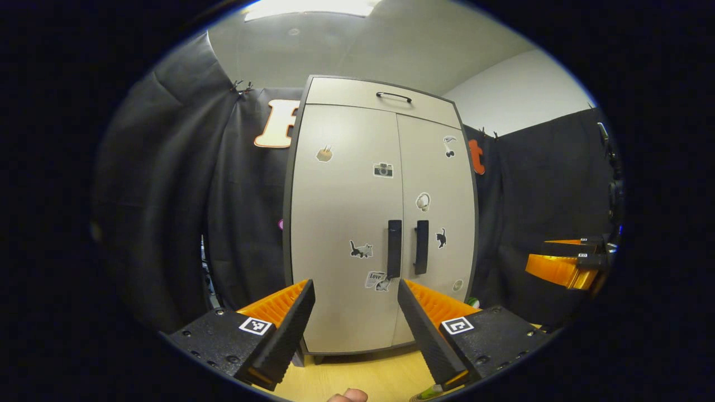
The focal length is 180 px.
The surface at 407,243 appears at a camera distance of 0.417 meters.
The camera's distance to the surface at 467,231 comes out to 0.463 meters.
The cabinet @ 312,185 has a depth from the camera of 0.375 meters.
In camera coordinates, the surface at 281,149 has a depth of 0.669 meters.
